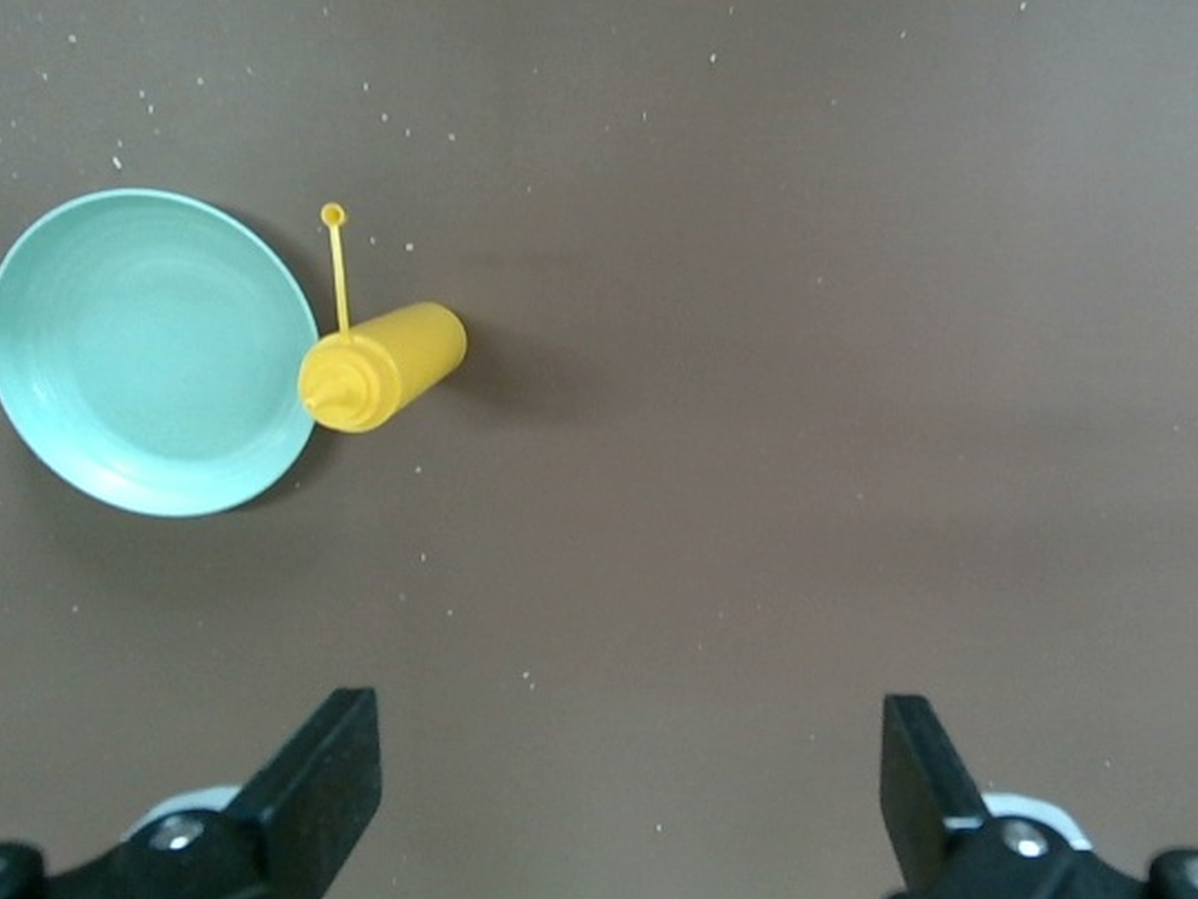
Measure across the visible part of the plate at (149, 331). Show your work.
Real size ≈ 19.8 cm
Edge pixels: (142, 512), (157, 191)
Size in pixels = √((157 - 142)² + (512 - 191)²) = 321 px
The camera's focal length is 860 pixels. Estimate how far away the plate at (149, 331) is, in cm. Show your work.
Depth = focal length × real size / size in pixels = 860 × 19.8 / 321 = 53.0 cm
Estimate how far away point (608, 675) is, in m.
0.59
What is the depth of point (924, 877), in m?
0.12
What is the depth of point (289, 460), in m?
0.53
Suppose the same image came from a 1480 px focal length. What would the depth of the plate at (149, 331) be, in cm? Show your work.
Depth = focal length × real size / size in pixels = 1480 × 19.8 / 321 = 91.3 cm
